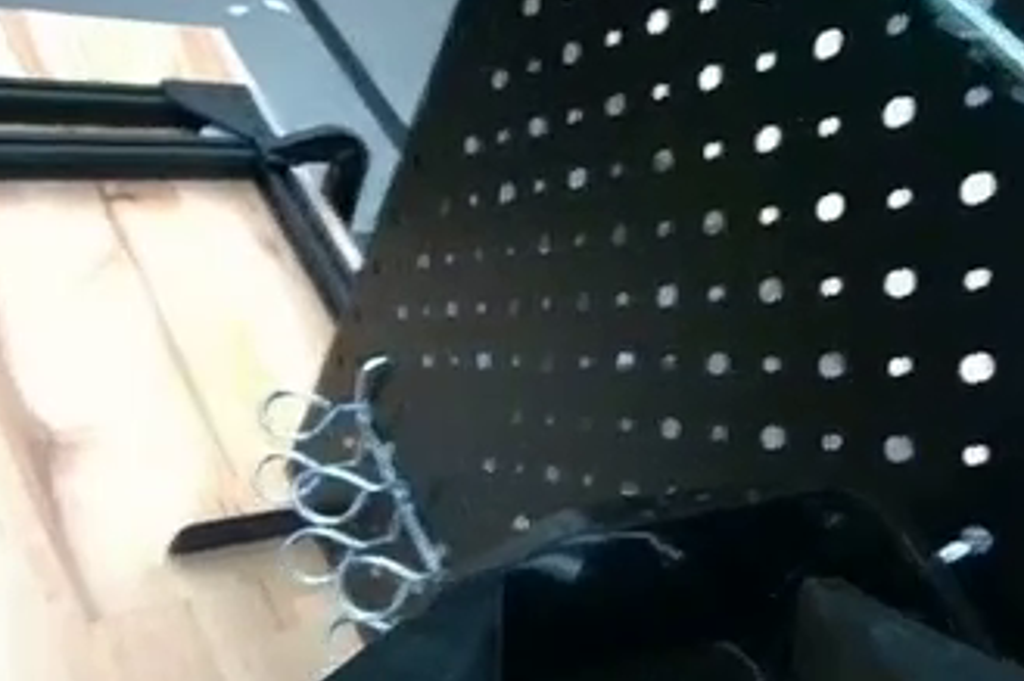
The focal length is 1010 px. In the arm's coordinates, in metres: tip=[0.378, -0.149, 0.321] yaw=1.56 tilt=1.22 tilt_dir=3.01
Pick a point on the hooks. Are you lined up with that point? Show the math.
Hooks: pixel (337, 508)
Where the gripper would land if lowered straight down: below the picture
Gap right in the picture ≈ -0.027 m
Gap up in the picture ≈ 0.225 m
Picture right, in the arm's axes = (cos(yaw), sin(yaw)) = (cos(1.56), sin(1.56)) = (0.011, 1.000)
Picture up, in the arm's axes = (-sin(yaw), cos(yaw)) = (-1.000, 0.011)
Move = gap right × picture right + gap up × picture up = -0.027 × (0.011, 1.000) + 0.225 × (-1.000, 0.011) = (-0.225, -0.025) m
Target = tip + move = (0.378, -0.149) + (-0.225, -0.025) = (0.153, -0.174) m
Distance to move = √((-0.225)² + (-0.025)²) = 0.226 m
Lined up (within 0.02 m)? 0.226 ≥ 0.02, so no
